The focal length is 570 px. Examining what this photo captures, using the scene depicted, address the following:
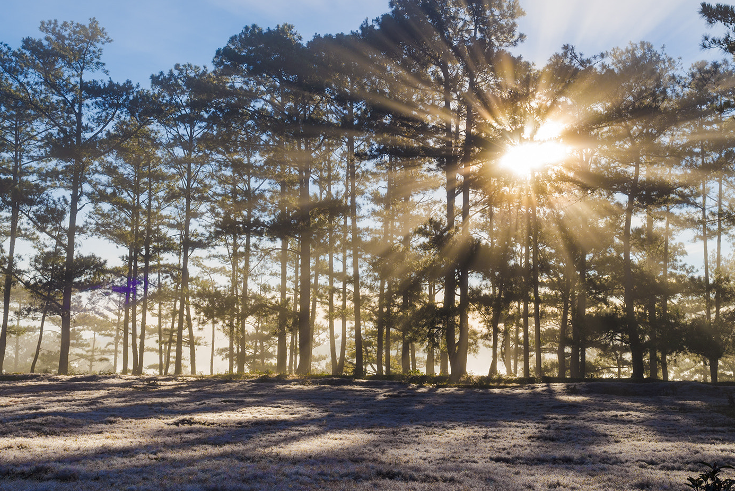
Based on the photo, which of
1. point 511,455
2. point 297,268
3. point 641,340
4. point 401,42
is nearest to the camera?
point 511,455

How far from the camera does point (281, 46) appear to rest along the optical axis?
27114 mm

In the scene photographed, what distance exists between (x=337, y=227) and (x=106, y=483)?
2613 cm

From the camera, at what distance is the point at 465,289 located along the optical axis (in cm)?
2442

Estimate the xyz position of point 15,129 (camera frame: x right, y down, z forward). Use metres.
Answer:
(-20.75, -6.90, 33.72)

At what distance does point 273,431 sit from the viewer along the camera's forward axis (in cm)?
1155

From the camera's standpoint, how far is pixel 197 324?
127ft

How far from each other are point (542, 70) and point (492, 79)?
2.30m

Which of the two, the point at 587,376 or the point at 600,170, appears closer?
the point at 600,170

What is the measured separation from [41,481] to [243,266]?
34.4 meters

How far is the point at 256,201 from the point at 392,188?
8.16 m

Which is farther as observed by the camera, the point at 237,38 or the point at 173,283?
the point at 173,283

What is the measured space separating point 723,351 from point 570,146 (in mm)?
13347

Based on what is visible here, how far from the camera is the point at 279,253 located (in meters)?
40.3

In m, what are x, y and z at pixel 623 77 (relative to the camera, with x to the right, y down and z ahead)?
(12.86, -8.42, 27.84)

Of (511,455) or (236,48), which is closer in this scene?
(511,455)

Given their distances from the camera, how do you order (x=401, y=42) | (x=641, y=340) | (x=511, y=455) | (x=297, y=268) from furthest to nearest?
(x=297, y=268) → (x=641, y=340) → (x=401, y=42) → (x=511, y=455)

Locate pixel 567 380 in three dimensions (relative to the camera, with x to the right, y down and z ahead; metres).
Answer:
(8.66, 5.77, 24.88)

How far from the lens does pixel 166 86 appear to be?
3262 centimetres

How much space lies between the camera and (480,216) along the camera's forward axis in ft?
106

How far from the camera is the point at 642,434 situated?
1155 cm

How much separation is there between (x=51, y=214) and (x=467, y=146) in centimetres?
2549

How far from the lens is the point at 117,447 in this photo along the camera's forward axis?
8.95 meters
